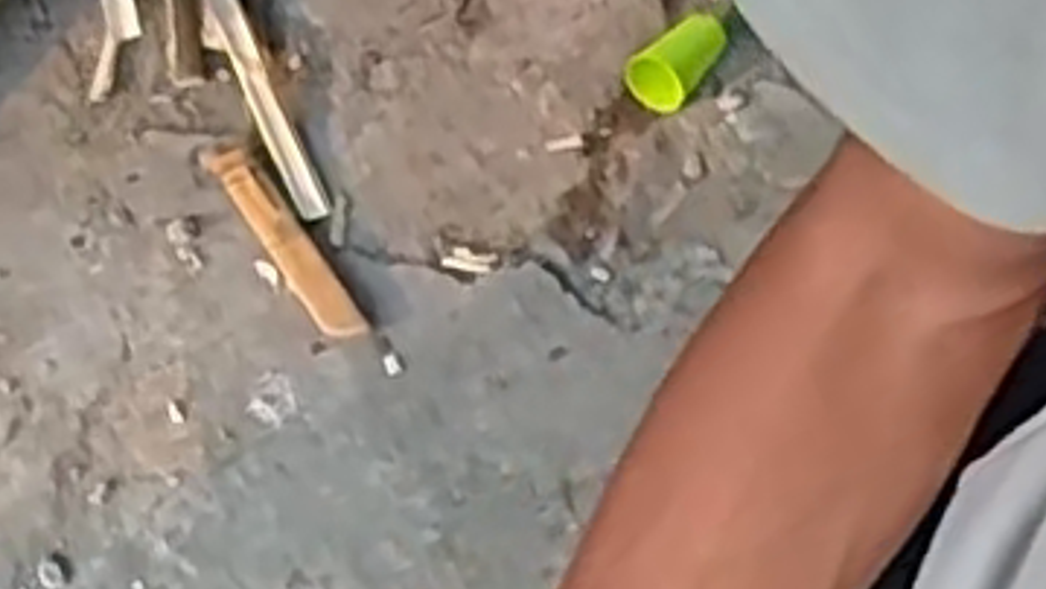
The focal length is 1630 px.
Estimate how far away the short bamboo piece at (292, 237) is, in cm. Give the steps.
Edges: (219, 146), (353, 340)
Physical span ≈ 23.9 cm
Span in the image = √((353 − 219)² + (340 − 146)²) = 236 px
Depth = focal length × physical span / span in the image = 1630 × 23.9 / 236 = 165.1 cm
